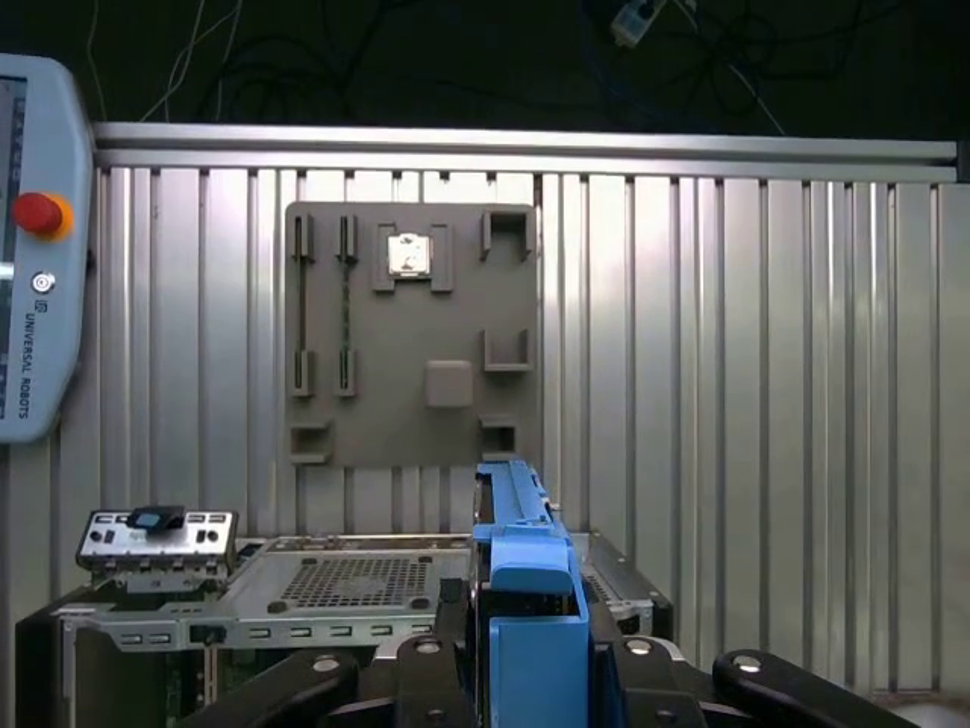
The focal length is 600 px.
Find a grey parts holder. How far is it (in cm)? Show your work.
Pixel: (413, 299)
Opposite edges: (412, 203), (412, 466)
Span in the image = 466 − 203 = 263 px
Physical span ≈ 21.6 cm
Distance = focal length × physical span / span in the image = 600 × 21.6 / 263 = 49.3 cm
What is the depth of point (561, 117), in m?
1.35
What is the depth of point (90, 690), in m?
0.34
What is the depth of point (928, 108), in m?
1.39
